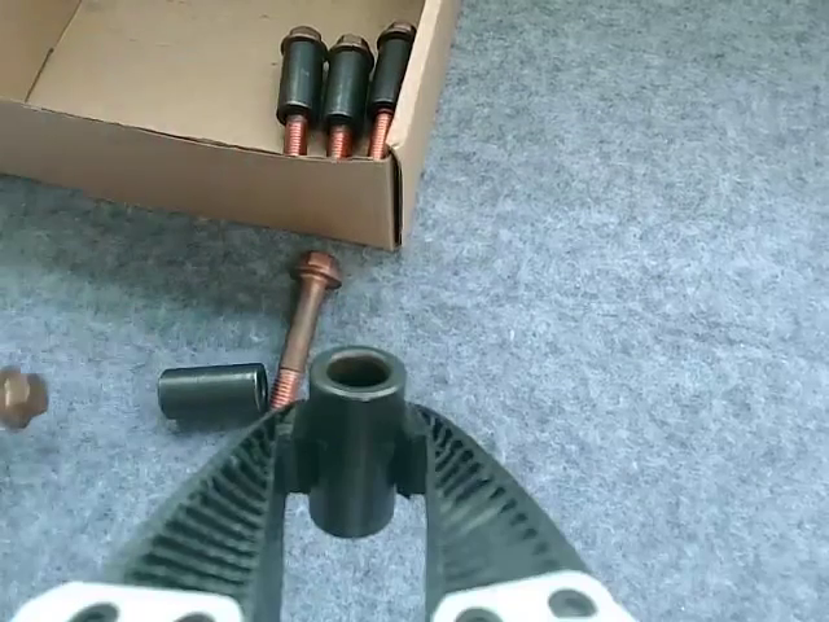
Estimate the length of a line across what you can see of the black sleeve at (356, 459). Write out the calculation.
Physical span ≈ 3.9 cm
Edge pixels: (356, 346), (356, 538)
Span in the image = 538 − 346 = 192 px
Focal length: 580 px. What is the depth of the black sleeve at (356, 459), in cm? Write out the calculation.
Depth = focal length × physical span / span in the image = 580 × 3.9 / 192 = 11.8 cm
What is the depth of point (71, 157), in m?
0.208
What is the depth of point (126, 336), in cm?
23.2
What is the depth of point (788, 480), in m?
0.207
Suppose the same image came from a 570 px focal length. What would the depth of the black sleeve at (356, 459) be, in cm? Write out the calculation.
Depth = focal length × physical span / span in the image = 570 × 3.9 / 192 = 11.6 cm
